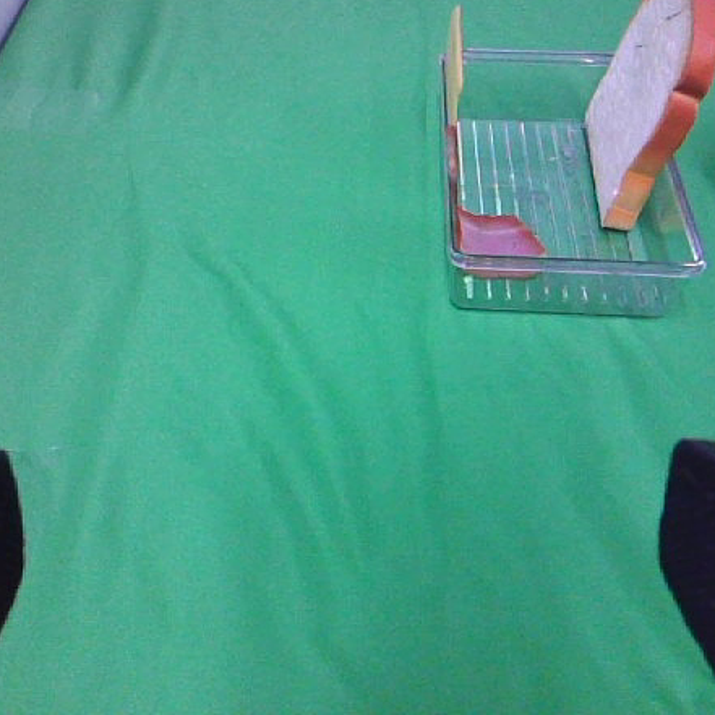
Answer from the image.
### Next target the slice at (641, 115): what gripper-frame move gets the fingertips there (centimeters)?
right by 17.7 cm; up by 0.2 cm; forward by 36.1 cm

